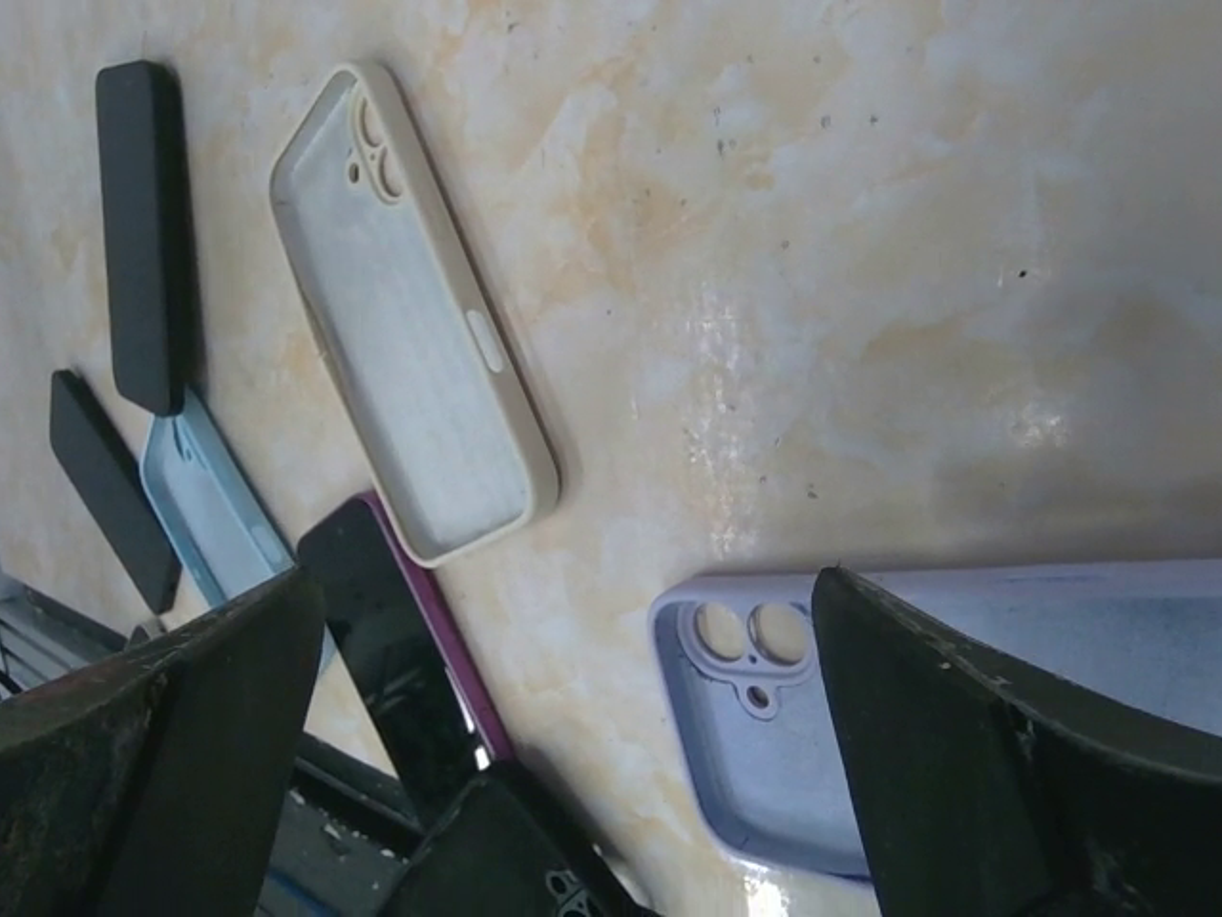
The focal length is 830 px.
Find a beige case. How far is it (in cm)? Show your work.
Location: (413, 348)
Edges: (312, 109), (491, 537)
Apparent size = sqrt((491 - 312)^2 + (537 - 109)^2) = 464 px
Real size: about 15.4 cm
Depth = focal length * real size / apparent size = 830 * 15.4 / 464 = 27.5 cm
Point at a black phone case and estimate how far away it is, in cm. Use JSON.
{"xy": [86, 444], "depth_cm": 46.9}
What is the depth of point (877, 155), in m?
0.164
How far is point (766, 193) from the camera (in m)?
0.180
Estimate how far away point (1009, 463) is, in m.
0.161
